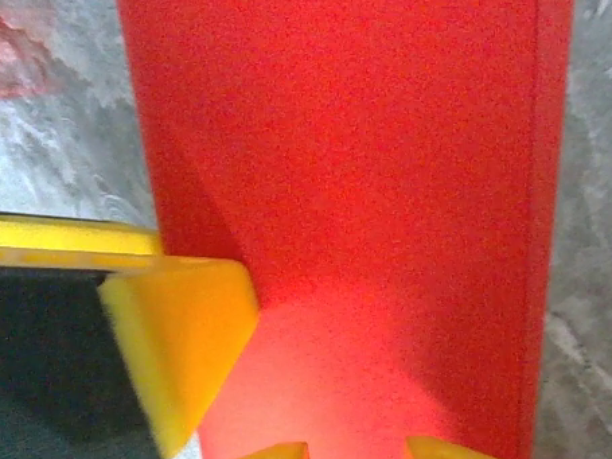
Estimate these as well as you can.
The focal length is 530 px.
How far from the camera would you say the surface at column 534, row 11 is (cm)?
6.4 centimeters
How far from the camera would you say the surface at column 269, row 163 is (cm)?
10.6 centimeters
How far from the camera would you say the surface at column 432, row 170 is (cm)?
8.0 centimeters
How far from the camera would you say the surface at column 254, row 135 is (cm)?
10.7 centimeters
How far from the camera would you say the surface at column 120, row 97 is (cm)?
16.6 centimeters
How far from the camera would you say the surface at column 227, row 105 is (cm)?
11.0 centimeters
